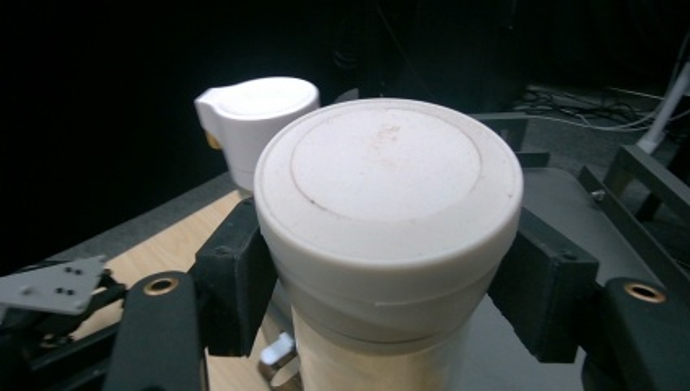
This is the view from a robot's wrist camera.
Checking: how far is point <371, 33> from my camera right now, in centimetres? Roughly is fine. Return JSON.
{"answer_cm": 147}
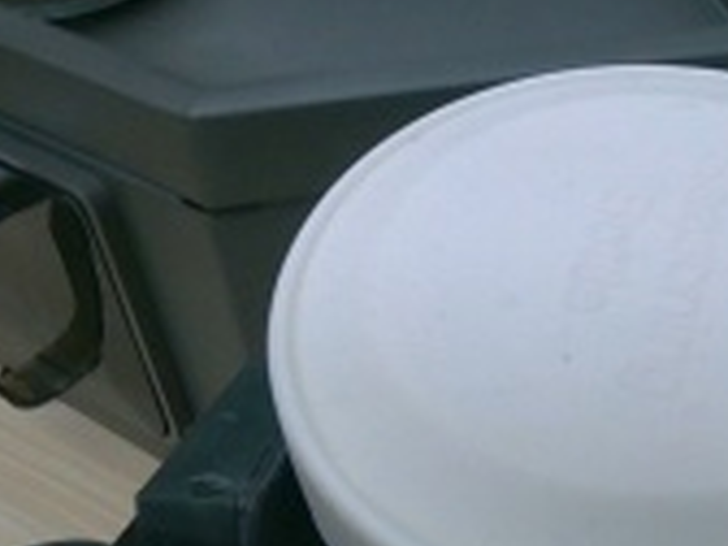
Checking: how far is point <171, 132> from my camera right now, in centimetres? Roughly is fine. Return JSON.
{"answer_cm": 16}
